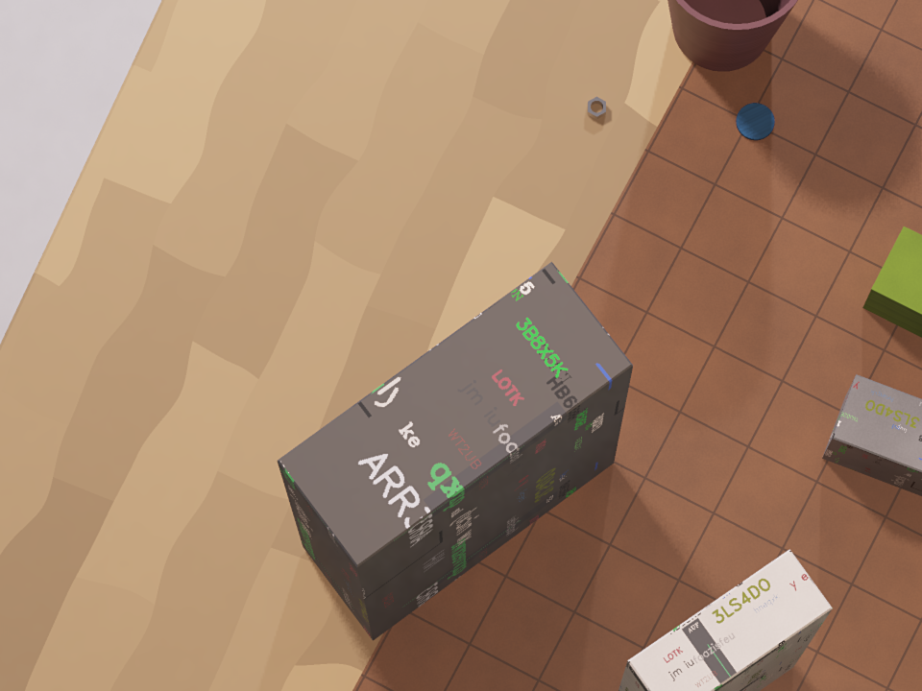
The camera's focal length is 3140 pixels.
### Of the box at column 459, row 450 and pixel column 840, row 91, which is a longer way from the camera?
Pixel column 840, row 91.

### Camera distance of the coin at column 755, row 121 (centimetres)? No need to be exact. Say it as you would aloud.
One hundred sixty-three centimetres.

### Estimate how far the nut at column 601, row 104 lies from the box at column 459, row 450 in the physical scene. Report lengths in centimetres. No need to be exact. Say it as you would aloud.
Thirty-two centimetres.

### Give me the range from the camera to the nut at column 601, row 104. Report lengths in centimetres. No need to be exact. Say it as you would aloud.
One hundred sixty-three centimetres.

